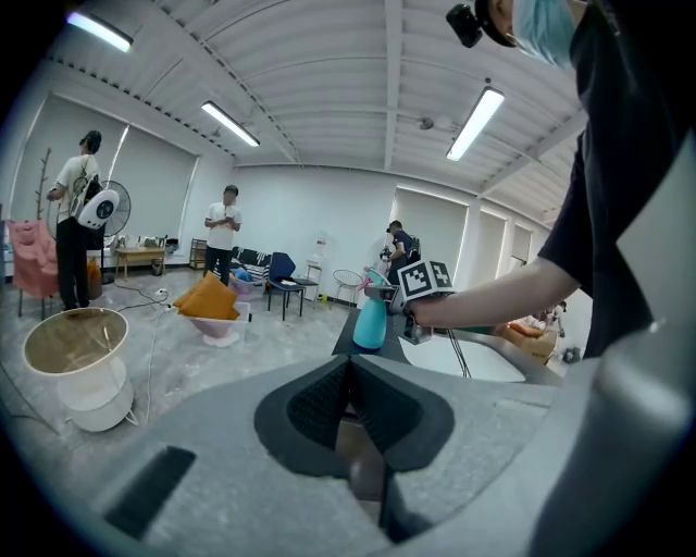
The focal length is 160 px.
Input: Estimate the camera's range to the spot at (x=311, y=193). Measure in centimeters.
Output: I'd estimate 328.9cm.
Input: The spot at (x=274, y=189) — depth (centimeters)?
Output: The depth is 340.7cm.
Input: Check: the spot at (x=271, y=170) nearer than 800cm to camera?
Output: Yes
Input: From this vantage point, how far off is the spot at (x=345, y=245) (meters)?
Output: Roughly 3.256m.
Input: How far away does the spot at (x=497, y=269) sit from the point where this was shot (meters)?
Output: The spot at (x=497, y=269) sits about 2.943m away.
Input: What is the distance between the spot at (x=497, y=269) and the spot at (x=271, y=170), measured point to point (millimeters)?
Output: Just about 5783mm.
